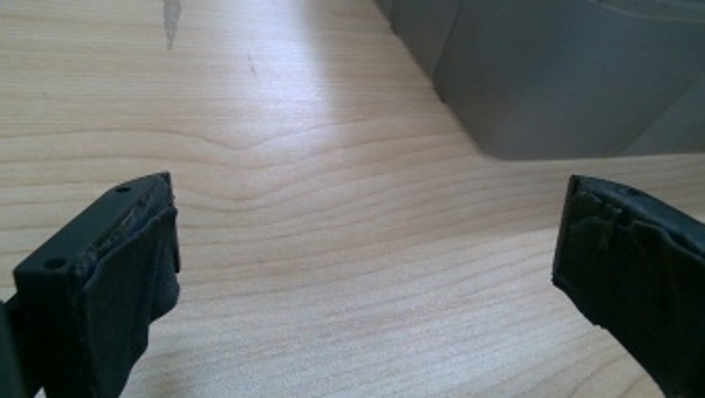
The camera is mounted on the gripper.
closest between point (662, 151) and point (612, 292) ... point (612, 292)
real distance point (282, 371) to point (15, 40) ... 17.2 cm
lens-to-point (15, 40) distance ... 17.3 cm
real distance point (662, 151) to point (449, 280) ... 15.0 cm
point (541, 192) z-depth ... 19.1 cm
